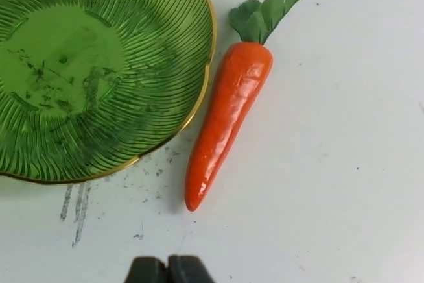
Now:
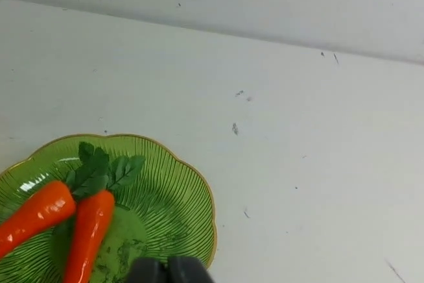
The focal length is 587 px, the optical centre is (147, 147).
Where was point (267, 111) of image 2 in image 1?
out of view
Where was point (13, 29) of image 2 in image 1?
out of view
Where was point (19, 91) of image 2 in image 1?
out of view
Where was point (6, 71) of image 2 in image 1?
out of view
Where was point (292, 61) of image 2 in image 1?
out of view
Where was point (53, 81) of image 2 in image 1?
out of view
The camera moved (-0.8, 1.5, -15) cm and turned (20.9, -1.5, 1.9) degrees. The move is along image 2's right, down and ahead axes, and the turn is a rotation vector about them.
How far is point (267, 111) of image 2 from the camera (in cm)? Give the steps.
Match in image 1: out of view, so can't triangulate
Depth ≈ 77.7 cm
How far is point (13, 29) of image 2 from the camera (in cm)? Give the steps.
Match in image 1: out of view, so can't triangulate
Depth ≈ 90.9 cm
